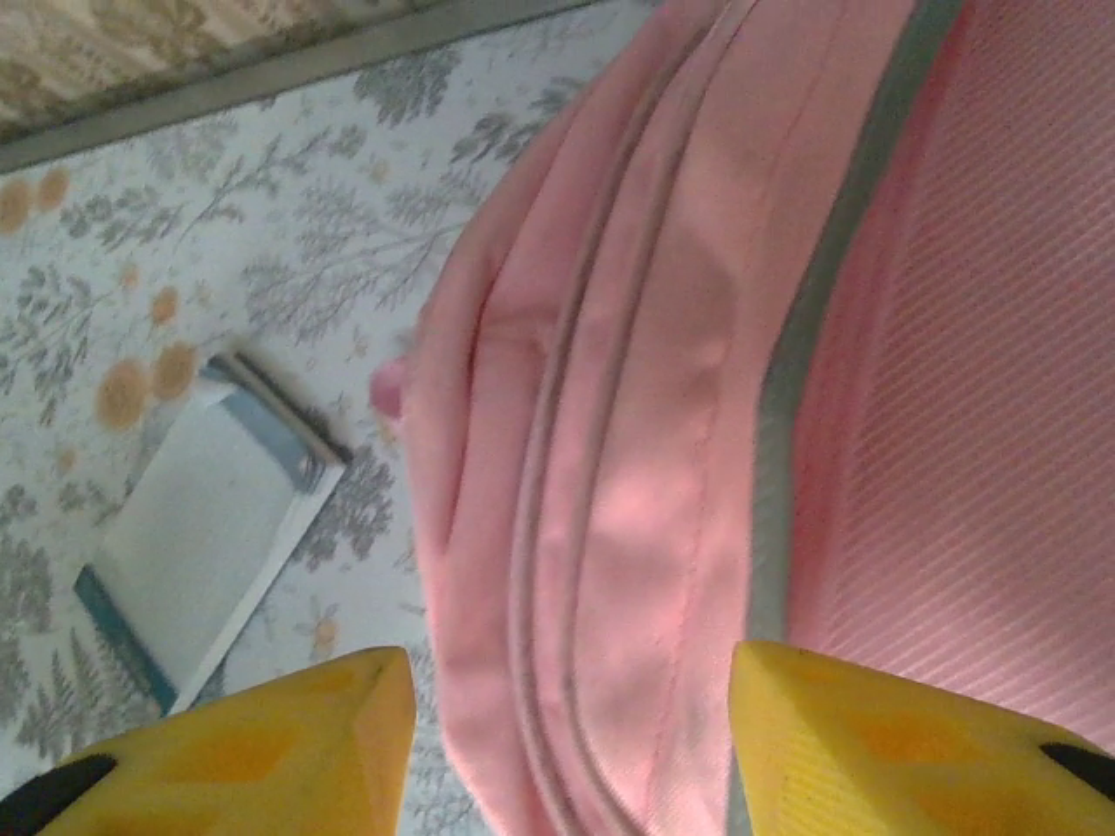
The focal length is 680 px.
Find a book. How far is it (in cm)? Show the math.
Location: (241, 474)
Edge pixels: (120, 654), (288, 398)
Size in pixels = √((288 − 120)² + (654 − 398)²) = 306 px
True size ≈ 14.5 cm
Distance = focal length × true size / size in pixels = 680 × 14.5 / 306 = 32.2 cm
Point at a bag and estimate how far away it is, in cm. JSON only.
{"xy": [567, 288], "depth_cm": 17.1}
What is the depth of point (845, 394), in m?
0.124
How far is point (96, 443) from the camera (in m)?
0.368
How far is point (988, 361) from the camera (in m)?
0.121
